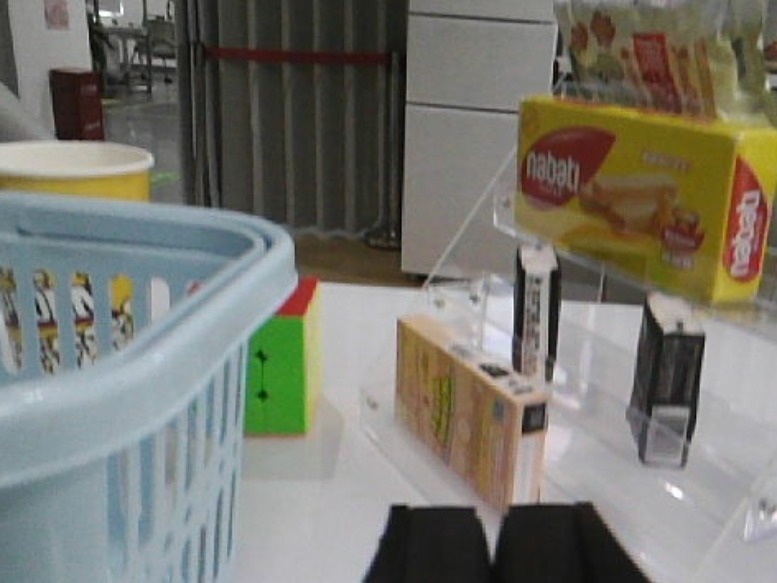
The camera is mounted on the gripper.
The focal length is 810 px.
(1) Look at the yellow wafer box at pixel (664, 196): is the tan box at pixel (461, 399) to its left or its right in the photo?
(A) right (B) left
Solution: (B)
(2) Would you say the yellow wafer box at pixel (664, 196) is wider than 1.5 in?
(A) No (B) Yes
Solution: (B)
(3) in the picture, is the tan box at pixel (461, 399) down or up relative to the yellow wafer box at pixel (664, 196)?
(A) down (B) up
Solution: (A)
